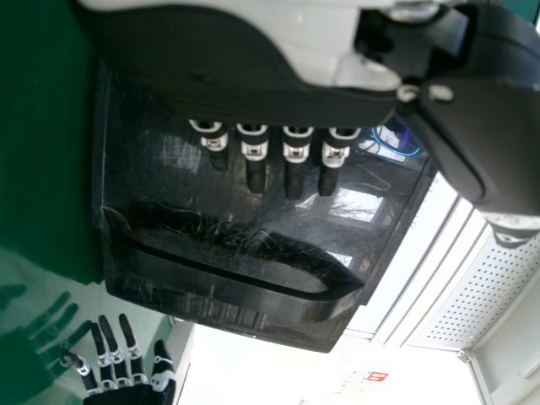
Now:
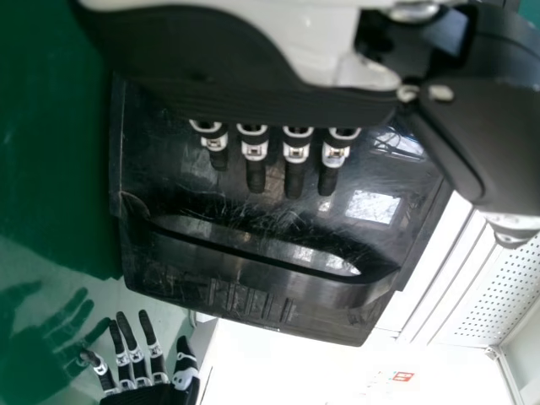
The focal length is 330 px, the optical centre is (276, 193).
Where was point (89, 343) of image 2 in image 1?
[71, 344]
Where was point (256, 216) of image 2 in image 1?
[229, 234]
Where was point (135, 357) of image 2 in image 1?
[116, 358]
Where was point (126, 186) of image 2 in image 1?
[108, 201]
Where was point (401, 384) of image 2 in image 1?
[375, 384]
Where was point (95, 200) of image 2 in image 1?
[79, 212]
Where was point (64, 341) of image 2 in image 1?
[48, 342]
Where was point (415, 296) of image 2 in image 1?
[390, 298]
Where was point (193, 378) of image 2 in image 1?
[170, 380]
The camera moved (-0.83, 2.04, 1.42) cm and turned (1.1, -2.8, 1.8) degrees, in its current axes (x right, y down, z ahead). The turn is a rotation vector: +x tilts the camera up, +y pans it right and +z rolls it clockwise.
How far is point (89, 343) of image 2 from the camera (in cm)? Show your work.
Same point in image 1: (71, 344)
Lens distortion: too large to triangulate
Depth by eye ≈ 27.4 cm
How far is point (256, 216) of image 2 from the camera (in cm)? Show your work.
Same point in image 1: (229, 234)
Lens distortion: small
Without the rotation = (229, 234) rotated by (-1.1, 2.8, -1.8) degrees = (247, 241)
Shift in y = 241 - 216 = 25 px
Pixels from centre = 241 - 193 = 48 px
Depth = (focal length · move down - pixels from centre · move ahead) / shift = (330 · 2.04 - 48 · 1.42) / 25 = (673.2 - 68.16) / 25 = 605.04 / 25 = 24.2 cm
